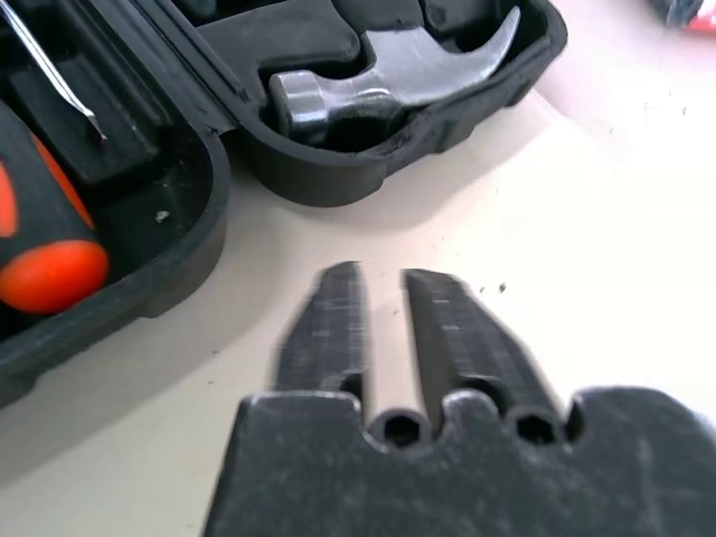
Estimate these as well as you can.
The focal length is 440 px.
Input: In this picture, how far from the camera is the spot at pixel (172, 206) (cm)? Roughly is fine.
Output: 13 cm
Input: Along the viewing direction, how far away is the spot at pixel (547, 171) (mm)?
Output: 171 mm
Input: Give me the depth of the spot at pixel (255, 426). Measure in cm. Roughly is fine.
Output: 5 cm
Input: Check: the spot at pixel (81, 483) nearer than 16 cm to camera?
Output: yes
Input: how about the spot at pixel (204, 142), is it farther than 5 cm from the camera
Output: yes
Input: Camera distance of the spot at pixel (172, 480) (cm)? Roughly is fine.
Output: 10 cm
